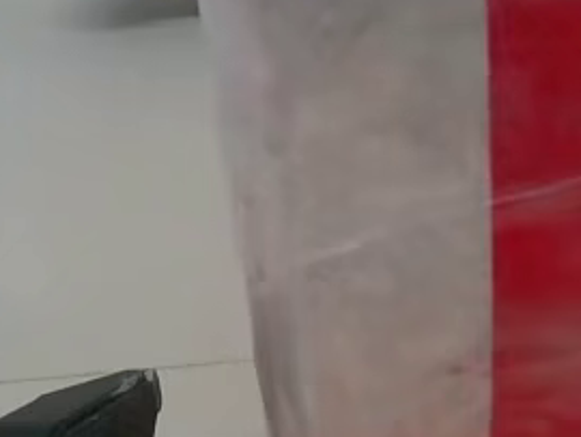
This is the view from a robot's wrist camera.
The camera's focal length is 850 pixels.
Query: Depth of the bottle at (506, 295) from the viewer?
Result: 2.9 inches
Query: The spot at (493, 151) — depth?
Result: 2.7 inches
Query: What's the camera's distance to the spot at (539, 151)?
Result: 2.7 inches
Query: Is the spot at (517, 265) out past 1.4 inches from the camera?
Result: Yes
Query: What is the distance between the camera and the spot at (74, 407)?
Result: 3.2 inches
